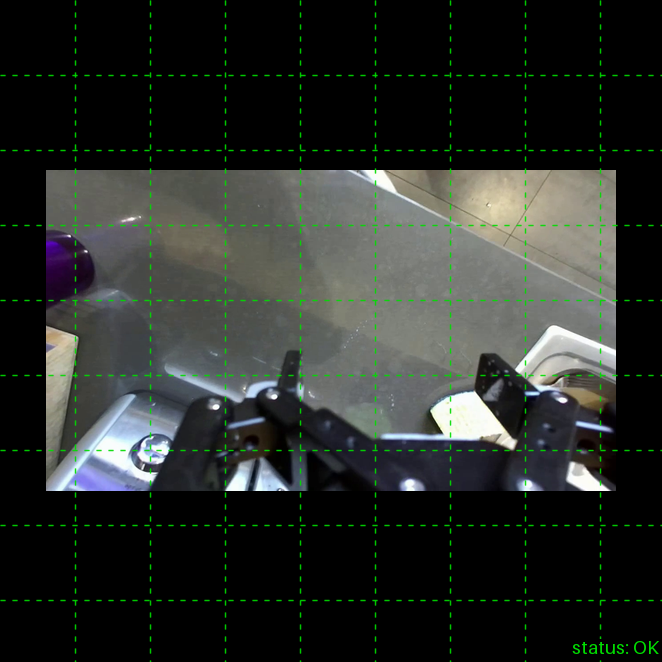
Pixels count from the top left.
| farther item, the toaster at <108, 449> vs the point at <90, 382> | point at <90, 382> |
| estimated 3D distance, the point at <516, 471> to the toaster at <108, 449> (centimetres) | 34.8 |
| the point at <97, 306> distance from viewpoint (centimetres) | 36.1 |
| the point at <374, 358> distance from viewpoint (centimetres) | 40.0 |
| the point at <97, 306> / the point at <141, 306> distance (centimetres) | 4.7 |
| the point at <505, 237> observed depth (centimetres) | 118.4 |
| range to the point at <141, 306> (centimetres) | 36.4 |
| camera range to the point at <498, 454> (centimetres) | 9.0 |
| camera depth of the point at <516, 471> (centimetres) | 7.3 |
